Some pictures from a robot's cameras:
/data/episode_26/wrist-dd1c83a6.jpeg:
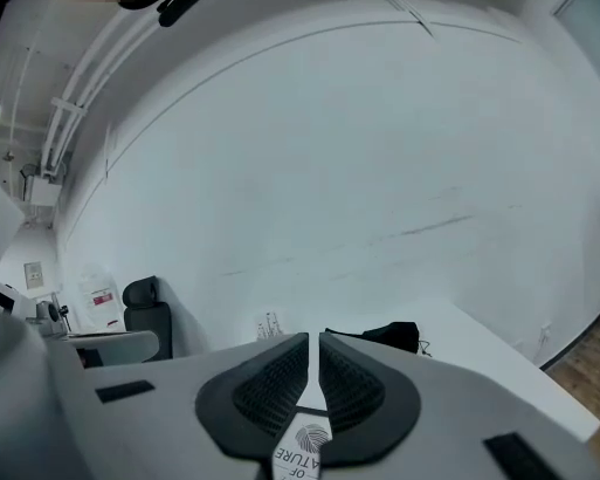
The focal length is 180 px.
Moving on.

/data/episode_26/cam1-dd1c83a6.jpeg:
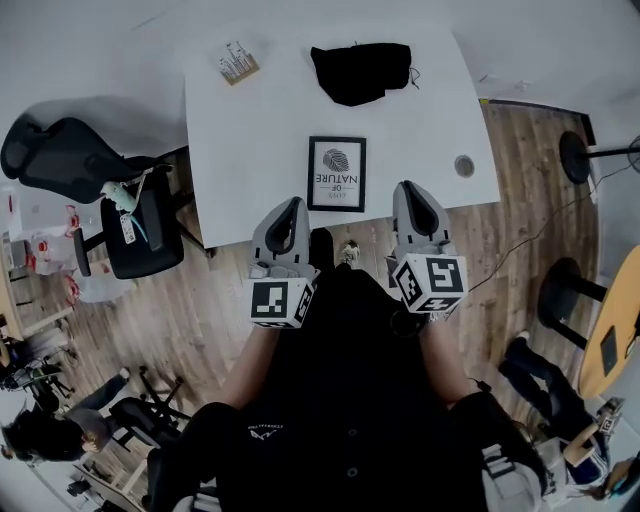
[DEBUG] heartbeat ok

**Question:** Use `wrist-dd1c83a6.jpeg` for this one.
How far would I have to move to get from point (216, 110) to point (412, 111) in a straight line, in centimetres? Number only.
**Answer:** 89.7

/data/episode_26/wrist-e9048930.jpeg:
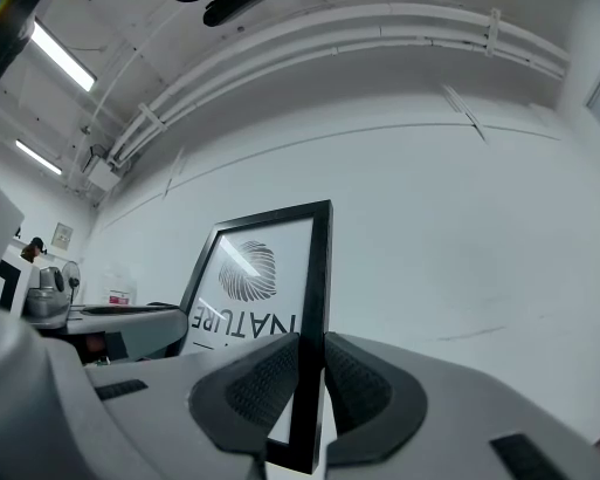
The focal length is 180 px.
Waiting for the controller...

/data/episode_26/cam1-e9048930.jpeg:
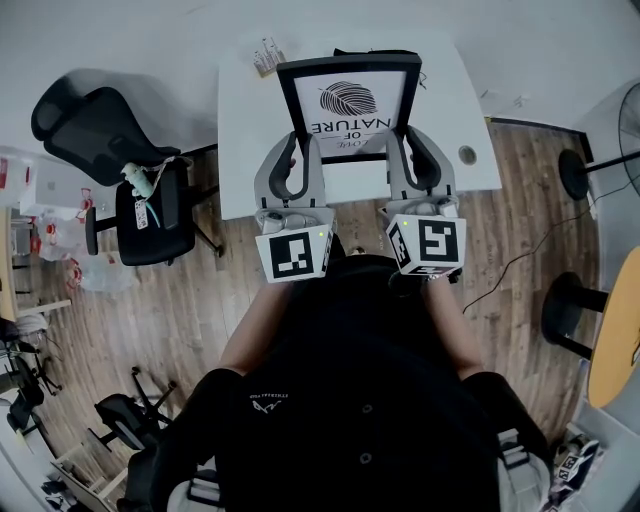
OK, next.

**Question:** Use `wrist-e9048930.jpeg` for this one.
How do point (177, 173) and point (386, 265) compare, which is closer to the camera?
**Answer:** point (386, 265)

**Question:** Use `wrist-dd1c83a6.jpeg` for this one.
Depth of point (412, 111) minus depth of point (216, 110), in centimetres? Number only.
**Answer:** -21.2

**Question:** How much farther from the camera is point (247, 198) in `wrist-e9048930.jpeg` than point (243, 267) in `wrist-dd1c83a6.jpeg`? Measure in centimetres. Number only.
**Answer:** 29.1

